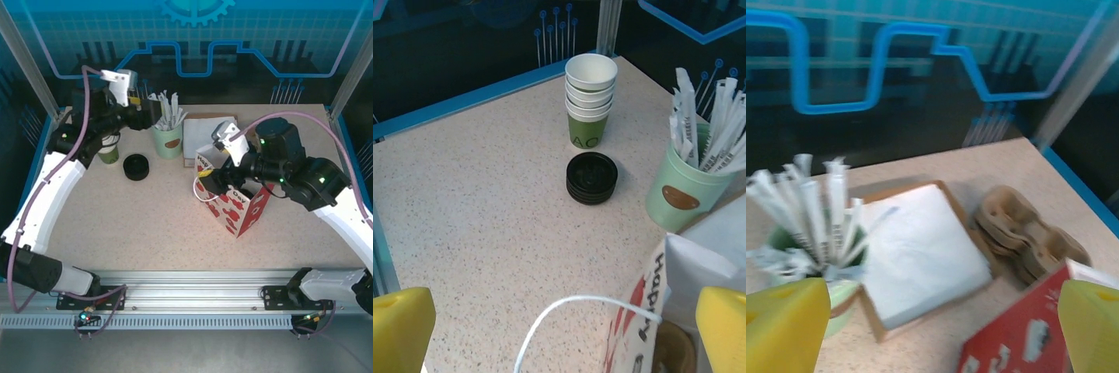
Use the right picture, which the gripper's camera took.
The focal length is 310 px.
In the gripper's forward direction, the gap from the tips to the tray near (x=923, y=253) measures 0.336 m.
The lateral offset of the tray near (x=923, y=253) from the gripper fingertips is 0.033 m to the left.
